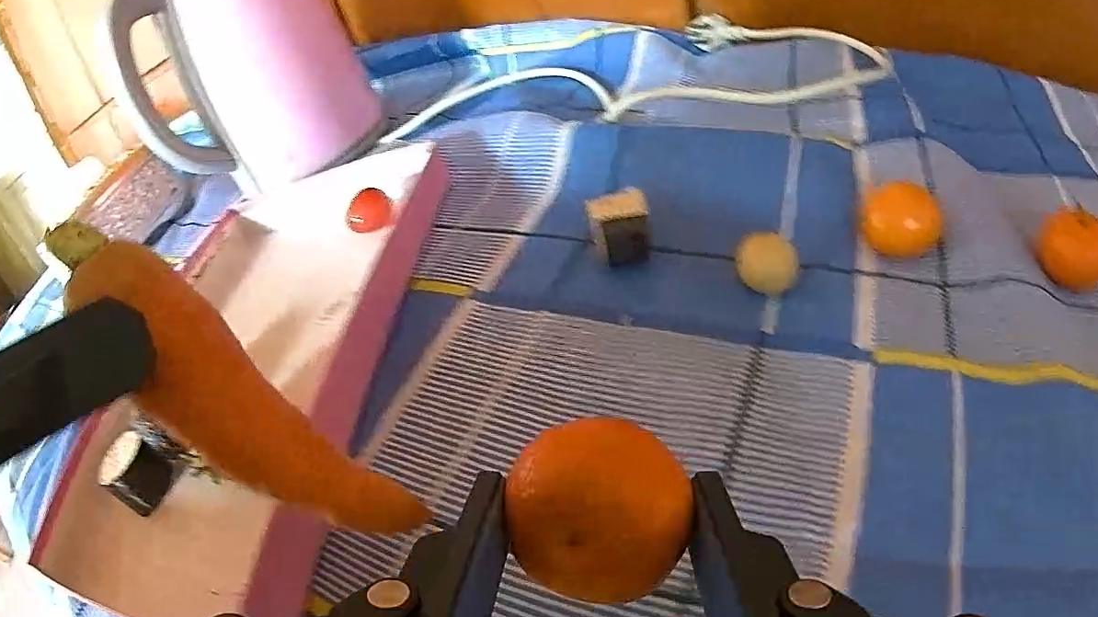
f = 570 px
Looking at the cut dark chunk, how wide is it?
25 mm
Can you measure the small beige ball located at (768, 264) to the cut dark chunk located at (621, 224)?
66 mm
